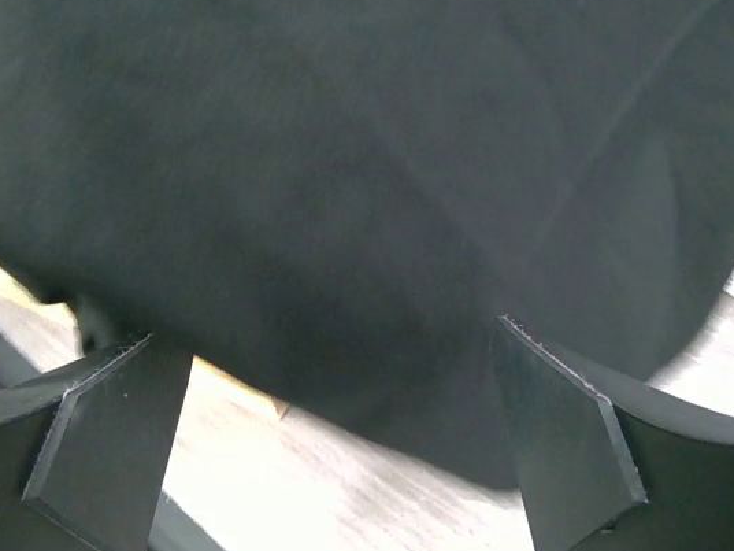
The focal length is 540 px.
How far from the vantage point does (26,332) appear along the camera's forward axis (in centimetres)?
56.9

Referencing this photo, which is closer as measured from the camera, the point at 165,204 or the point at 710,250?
the point at 165,204

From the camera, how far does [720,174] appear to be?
23.0cm

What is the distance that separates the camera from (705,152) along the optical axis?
0.227 m

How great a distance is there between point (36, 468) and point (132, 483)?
3.5 cm

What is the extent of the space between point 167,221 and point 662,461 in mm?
111

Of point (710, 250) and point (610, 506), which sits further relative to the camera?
point (710, 250)

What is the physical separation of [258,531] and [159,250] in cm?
37.8

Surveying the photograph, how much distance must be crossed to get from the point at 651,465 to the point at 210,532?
439 mm

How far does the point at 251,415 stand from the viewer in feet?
1.633

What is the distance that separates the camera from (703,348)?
1.689ft

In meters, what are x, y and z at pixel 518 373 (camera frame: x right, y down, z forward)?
(0.037, 0.024, 0.132)

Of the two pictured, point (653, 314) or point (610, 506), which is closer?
point (610, 506)

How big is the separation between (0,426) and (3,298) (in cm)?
64.9

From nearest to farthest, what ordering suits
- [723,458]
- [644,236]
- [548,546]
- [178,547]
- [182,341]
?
[723,458] → [548,546] → [182,341] → [644,236] → [178,547]

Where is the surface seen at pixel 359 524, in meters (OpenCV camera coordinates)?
(-0.006, 0.201, 0.437)

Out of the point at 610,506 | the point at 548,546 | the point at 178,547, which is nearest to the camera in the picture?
the point at 610,506

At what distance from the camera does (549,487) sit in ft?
0.373

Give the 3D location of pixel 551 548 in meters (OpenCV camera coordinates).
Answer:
(0.038, 0.057, 0.114)

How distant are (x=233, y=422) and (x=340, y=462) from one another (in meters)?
0.107

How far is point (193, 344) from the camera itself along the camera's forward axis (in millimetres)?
137

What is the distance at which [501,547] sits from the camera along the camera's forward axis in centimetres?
42.1

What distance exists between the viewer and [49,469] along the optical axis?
82 millimetres
